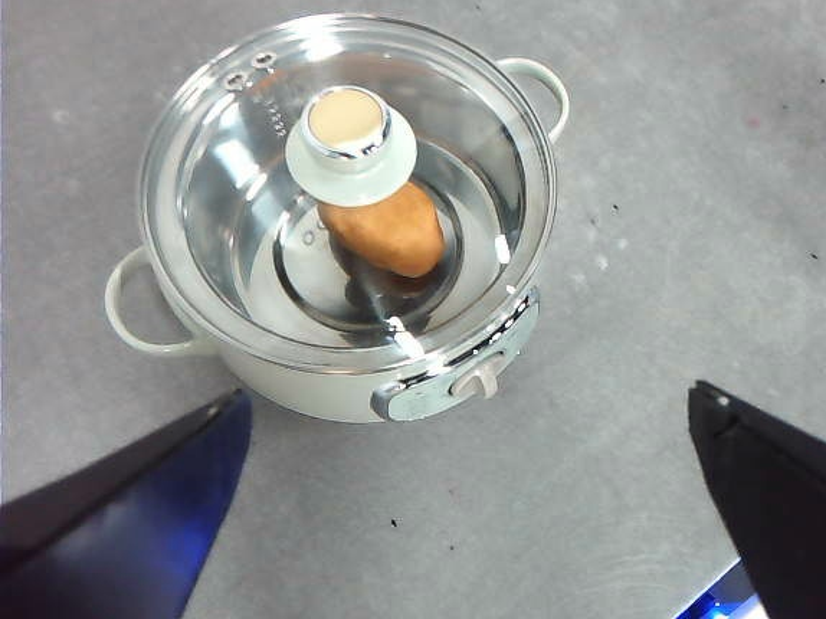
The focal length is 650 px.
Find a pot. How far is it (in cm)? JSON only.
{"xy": [321, 363], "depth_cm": 34.5}
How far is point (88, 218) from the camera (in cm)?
52.3
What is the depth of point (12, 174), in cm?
53.5
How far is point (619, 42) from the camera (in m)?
0.623
